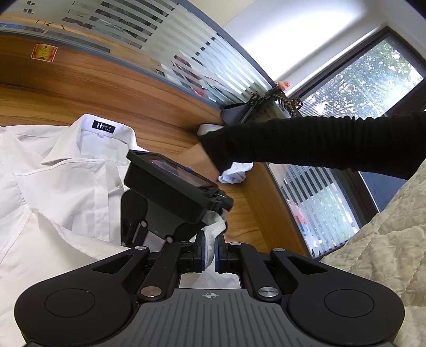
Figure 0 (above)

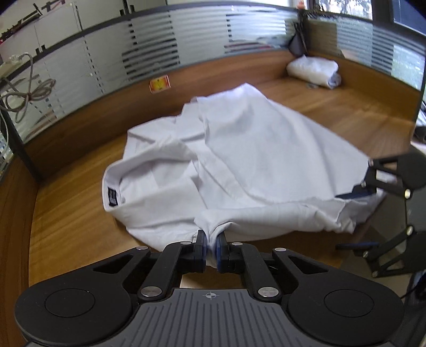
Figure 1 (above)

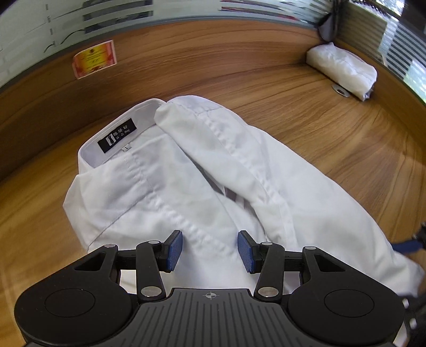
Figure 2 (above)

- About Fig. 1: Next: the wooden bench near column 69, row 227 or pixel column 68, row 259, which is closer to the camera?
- Pixel column 68, row 259.
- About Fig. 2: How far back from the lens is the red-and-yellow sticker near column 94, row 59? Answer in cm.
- The camera is 18.5 cm from the red-and-yellow sticker near column 94, row 59.
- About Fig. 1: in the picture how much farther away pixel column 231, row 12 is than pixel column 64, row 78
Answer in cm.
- Around 11.9 cm deeper.
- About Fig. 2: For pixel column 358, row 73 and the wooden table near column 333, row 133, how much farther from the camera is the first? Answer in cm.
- Around 9.9 cm, I think.
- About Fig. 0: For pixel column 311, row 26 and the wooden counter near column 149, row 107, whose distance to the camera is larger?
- Pixel column 311, row 26, I'd say.
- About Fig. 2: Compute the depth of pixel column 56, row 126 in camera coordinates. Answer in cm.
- Approximately 20.8 cm.
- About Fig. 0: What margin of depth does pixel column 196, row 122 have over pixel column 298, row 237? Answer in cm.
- My estimate is 8.7 cm.
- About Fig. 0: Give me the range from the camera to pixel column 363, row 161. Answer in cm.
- Estimated at 24.2 cm.
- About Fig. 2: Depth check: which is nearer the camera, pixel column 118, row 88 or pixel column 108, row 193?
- Pixel column 108, row 193, I think.
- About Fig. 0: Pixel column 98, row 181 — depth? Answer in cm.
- Roughly 29.1 cm from the viewpoint.
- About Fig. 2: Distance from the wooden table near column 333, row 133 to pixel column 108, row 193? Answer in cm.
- Straight line: 33.2 cm.
